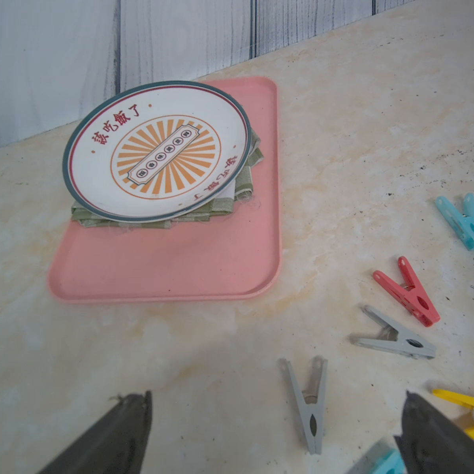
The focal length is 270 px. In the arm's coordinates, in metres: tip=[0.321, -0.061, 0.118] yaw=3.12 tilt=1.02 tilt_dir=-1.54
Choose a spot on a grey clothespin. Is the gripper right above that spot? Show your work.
Grey clothespin: at (308, 405)
Where the gripper would land: (277, 412)
Offset right in the picture: about 0.022 m
Offset up in the picture: about 0.003 m
Picture right, in the arm's axes = (cos(yaw), sin(yaw)) = (cos(3.12), sin(3.12)) = (-1.000, 0.022)
Picture up, in the arm's axes = (-sin(yaw), cos(yaw)) = (-0.022, -1.000)
Move = offset right * picture right + offset up * picture up = 0.022 * (-1.000, 0.022) + 0.003 * (-0.022, -1.000) = (-0.022, -0.003) m
Target = tip + move = (0.321, -0.061) + (-0.022, -0.003) = (0.299, -0.064) m
Distance to move = sqrt((-0.022)^2 + (-0.003)^2) = 0.022 m
Lined up (within 0.02 m)? 0.022 >= 0.02, so no
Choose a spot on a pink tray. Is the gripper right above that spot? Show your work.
Pink tray: at (163, 262)
Where the gripper would land: (277, 412)
Offset right in the picture: about -0.104 m
Offset up in the picture: about 0.116 m
Picture right, in the arm's axes = (cos(yaw), sin(yaw)) = (cos(3.12), sin(3.12)) = (-1.000, 0.022)
Picture up, in the arm's axes = (-sin(yaw), cos(yaw)) = (-0.022, -1.000)
Move = offset right * picture right + offset up * picture up = -0.104 * (-1.000, 0.022) + 0.116 * (-0.022, -1.000) = (0.101, -0.118) m
Target = tip + move = (0.321, -0.061) + (0.101, -0.118) = (0.422, -0.179) m
Distance to move = sqrt(0.101^2 + (-0.118)^2) = 0.155 m
Lined up (within 0.02 m)? 0.155 >= 0.02, so no
